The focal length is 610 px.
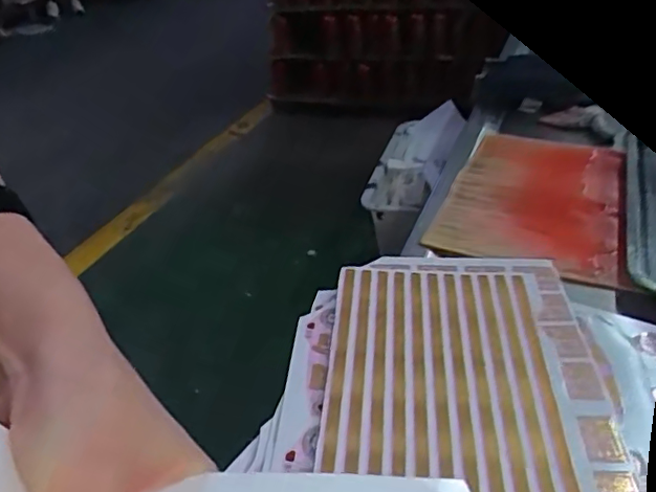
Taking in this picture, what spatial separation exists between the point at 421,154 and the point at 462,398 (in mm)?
1786

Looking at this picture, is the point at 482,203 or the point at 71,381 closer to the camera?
the point at 71,381

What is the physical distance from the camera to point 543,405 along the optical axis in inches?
17.10

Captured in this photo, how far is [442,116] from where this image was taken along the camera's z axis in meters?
2.13

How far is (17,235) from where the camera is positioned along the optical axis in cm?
27.5

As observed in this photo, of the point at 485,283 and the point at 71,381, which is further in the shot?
the point at 485,283

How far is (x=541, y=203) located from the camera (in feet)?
2.29

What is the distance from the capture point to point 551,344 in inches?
19.13

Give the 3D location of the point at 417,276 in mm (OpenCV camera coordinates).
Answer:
(83, 29, 566)

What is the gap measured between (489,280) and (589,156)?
34.5 cm

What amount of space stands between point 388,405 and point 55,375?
10.05 inches

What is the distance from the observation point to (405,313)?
20.62 inches

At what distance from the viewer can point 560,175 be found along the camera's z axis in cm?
75.8

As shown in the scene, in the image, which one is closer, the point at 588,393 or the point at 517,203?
the point at 588,393

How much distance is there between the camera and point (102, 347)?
0.25 m

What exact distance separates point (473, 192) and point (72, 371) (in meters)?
0.57

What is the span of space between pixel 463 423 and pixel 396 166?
1.42 meters

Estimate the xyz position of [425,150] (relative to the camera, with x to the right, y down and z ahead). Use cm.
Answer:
(34.3, -33.6, 214.6)

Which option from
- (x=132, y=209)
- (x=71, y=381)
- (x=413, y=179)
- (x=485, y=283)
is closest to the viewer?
(x=71, y=381)

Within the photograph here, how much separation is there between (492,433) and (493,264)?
8.66 inches

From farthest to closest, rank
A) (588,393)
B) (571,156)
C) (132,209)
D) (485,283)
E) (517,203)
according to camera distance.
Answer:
(132,209)
(571,156)
(517,203)
(485,283)
(588,393)

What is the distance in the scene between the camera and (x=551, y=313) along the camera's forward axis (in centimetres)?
52.0

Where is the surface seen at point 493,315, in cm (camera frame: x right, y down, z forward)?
(13.8, 5.8, 51.2)
